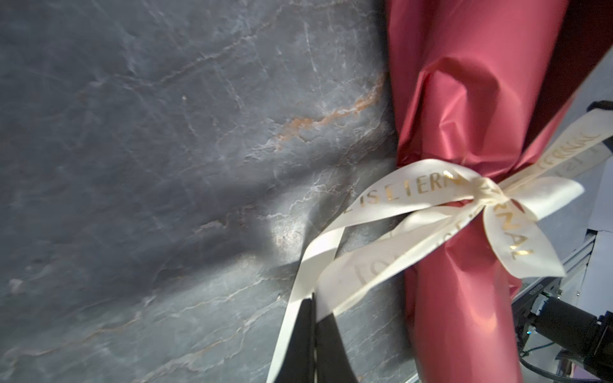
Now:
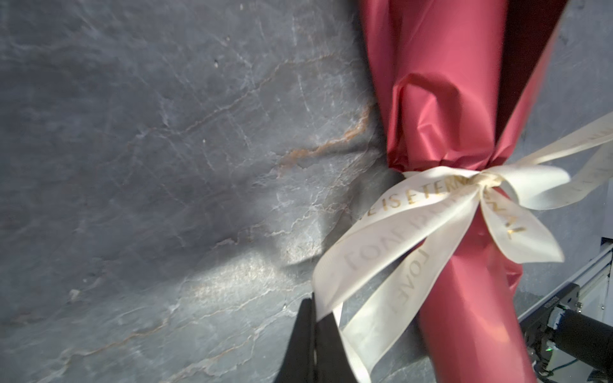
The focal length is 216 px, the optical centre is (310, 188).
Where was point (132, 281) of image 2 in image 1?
[94, 269]
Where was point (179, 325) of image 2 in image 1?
[156, 318]
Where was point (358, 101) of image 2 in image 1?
[373, 65]
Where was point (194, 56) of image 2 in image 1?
out of view
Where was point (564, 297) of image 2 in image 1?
[548, 285]
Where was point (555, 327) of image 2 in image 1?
[537, 313]
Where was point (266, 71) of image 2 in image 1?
[265, 14]
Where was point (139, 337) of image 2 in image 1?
[106, 333]
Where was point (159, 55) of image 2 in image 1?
out of view
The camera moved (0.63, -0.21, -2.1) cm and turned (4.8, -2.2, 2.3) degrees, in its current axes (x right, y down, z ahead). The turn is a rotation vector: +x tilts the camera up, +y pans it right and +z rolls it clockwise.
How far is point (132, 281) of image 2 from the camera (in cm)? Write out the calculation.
In image 1: (94, 269)
Lens distortion: small
Without the rotation = (94, 269) rotated by (-4.8, 2.2, -2.3) degrees = (106, 295)
Shift in x = 106 - 132 = -26 px
Pixels from centre = 106 - 310 = -204 px
Depth = (focal length · move right - pixels from centre · move ahead) / shift = (216 · 0.63 - (-204) · (-2.1)) / (-26) = (136.08 - 428.4) / (-26) = -292.32 / (-26) = 11.2 cm
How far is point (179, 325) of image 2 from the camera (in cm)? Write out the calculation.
In image 1: (156, 318)
Lens distortion: small, but non-square pixels can throw off triangulation
Estimated depth ≈ 12.6 cm
